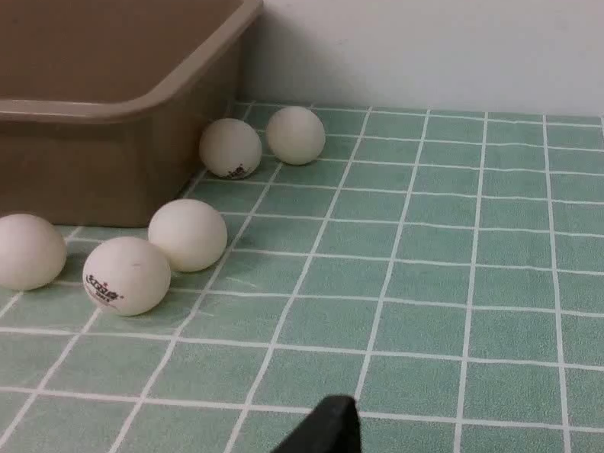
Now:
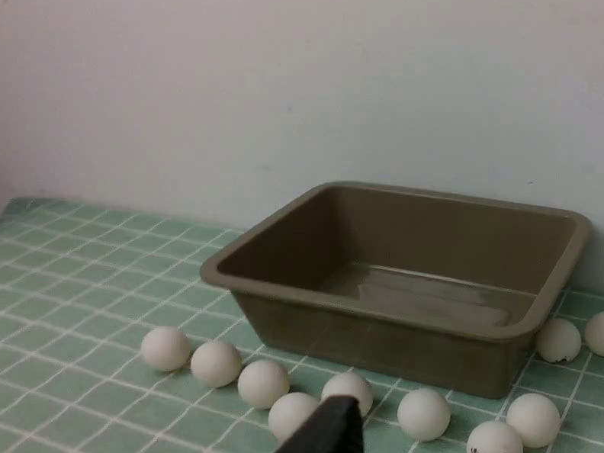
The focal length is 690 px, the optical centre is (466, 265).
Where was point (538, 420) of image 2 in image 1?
[190, 231]
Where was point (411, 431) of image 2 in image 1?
[3, 277]
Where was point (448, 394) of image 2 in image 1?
[75, 231]
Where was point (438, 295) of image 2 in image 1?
hidden
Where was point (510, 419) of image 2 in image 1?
[151, 236]
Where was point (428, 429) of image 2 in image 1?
[28, 270]
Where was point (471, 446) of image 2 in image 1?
[86, 274]
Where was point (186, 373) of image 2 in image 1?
out of view
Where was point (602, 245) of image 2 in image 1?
[287, 38]
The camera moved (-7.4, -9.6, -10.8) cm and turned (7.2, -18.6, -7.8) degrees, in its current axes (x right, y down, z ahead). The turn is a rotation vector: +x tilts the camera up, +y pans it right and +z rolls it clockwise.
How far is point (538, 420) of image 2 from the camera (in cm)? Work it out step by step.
Match in image 1: (190, 231)
Lens distortion: small
Without the rotation = (190, 231) rotated by (-7.2, 18.6, 7.8) degrees = (428, 298)
Shift in y = 298 - 420 = -122 px
Pixels from centre = 298 - 265 = 33 px
Depth = (focal length * move down - pixels from centre * move ahead) / shift = (690 * (-9.6) - 33 * (-10.8)) / (-122) = (-6624 - (-356.4)) / (-122) = -6267.6 / (-122) = 51.4 cm
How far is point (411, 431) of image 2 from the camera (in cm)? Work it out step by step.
Match in image 1: (3, 277)
Lens distortion: small
Without the rotation = (3, 277) rotated by (-7.2, 18.6, 7.8) degrees = (273, 316)
Shift in x = 273 - 411 = -138 px
Pixels from centre = 273 - 466 = -193 px
Depth = (focal length * move right - pixels from centre * move ahead) / shift = (690 * (-7.4) - (-193) * (-10.8)) / (-138) = (-5106 - 2084.4) / (-138) = -7190.4 / (-138) = 52.1 cm
